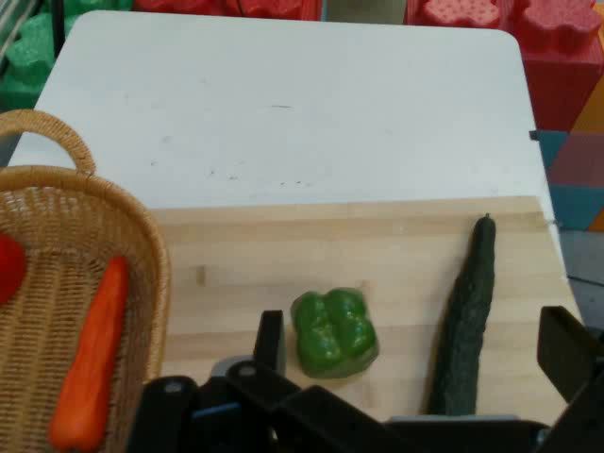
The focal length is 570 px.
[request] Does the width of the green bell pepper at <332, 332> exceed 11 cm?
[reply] no
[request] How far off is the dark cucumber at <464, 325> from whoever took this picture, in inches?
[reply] 18.7 in
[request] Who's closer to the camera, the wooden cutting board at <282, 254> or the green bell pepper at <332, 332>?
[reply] the green bell pepper
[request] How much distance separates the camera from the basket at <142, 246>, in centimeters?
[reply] 48.9 cm
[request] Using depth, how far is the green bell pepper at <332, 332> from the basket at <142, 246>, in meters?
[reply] 0.185 m
